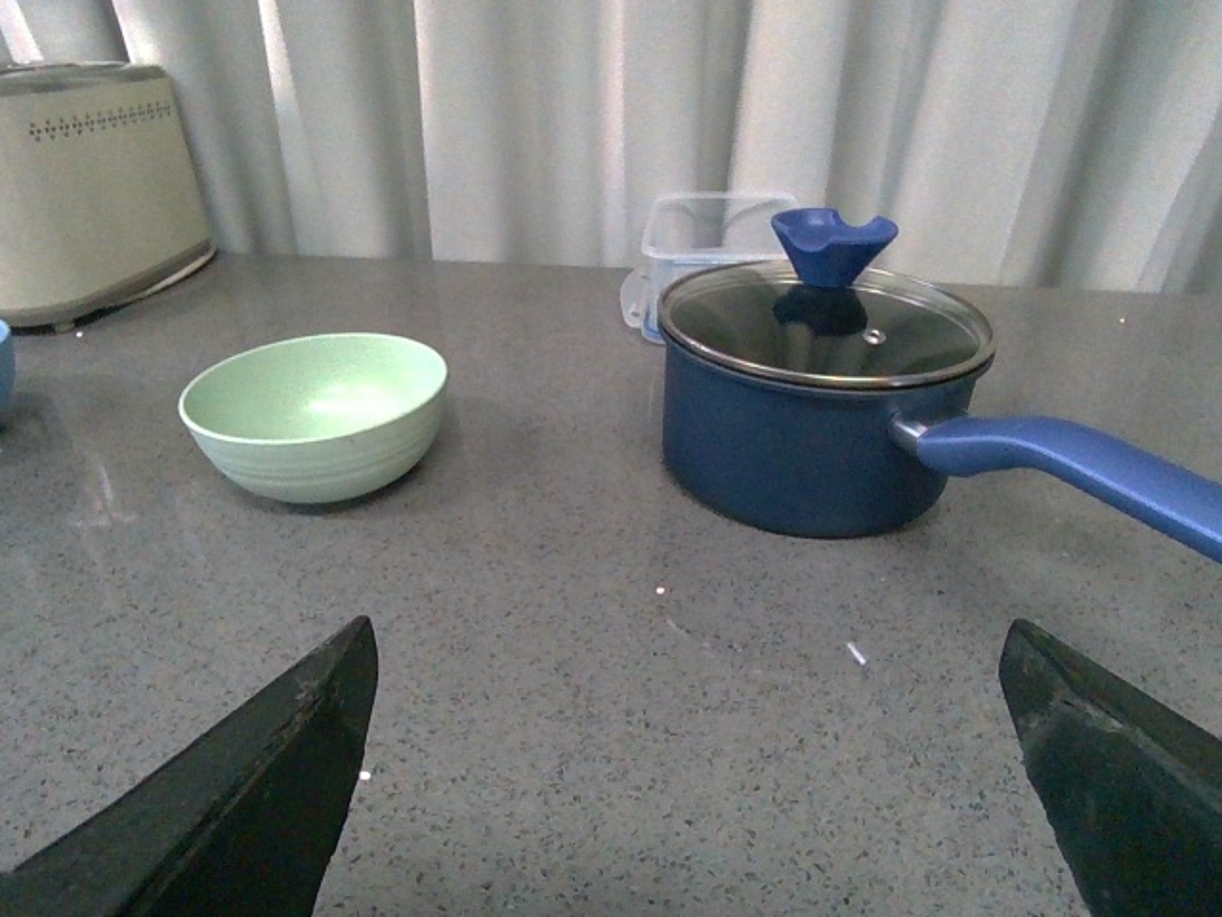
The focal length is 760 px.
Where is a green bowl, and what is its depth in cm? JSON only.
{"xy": [316, 413], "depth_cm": 46.3}
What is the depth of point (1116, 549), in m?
0.379
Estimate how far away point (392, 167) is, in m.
0.778
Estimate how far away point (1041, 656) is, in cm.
9.2
